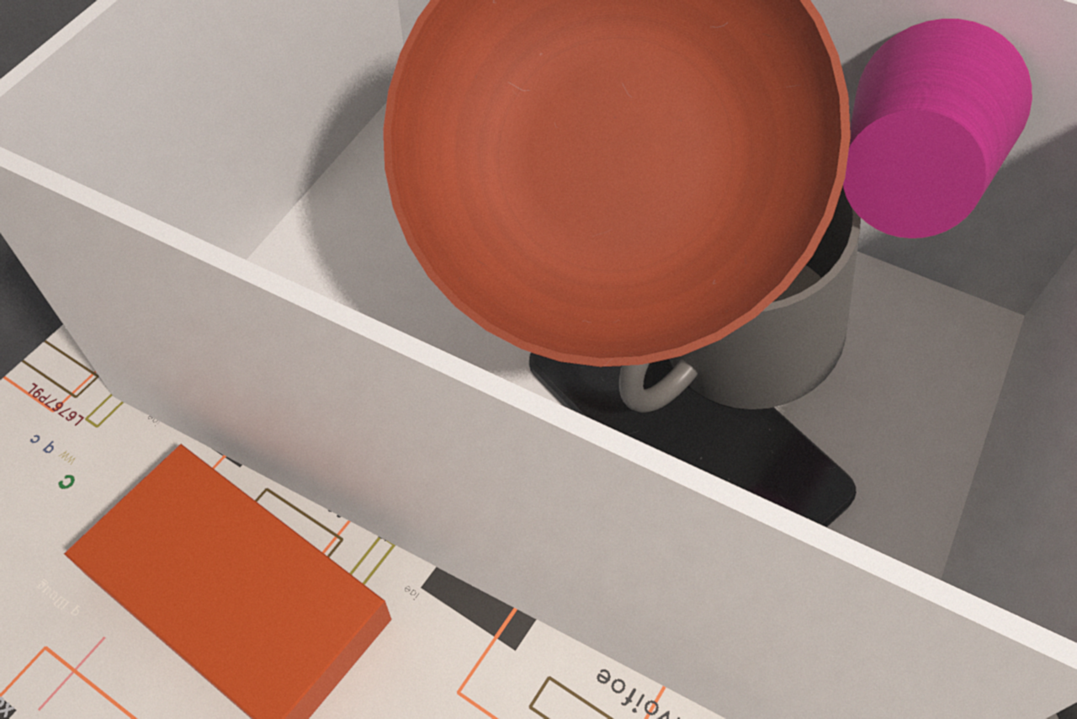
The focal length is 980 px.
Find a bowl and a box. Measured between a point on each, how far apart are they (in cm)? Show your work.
Bowl: at (615, 165), depth ~ 38.8 cm
Box: at (231, 588), depth ~ 39.1 cm
Difference across the image ~ 22.7 cm
Depth difference = 39.1 - 38.8 = 0.3 cm
Total distance = sqrt(difference across the image**2 + depth difference**2) = sqrt(22.7**2 + 0.3**2) = 22.7 cm
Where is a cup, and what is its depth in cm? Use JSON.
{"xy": [934, 125], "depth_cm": 33.9}
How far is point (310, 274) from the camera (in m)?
0.505
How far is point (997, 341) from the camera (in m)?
0.487
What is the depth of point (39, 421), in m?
0.460
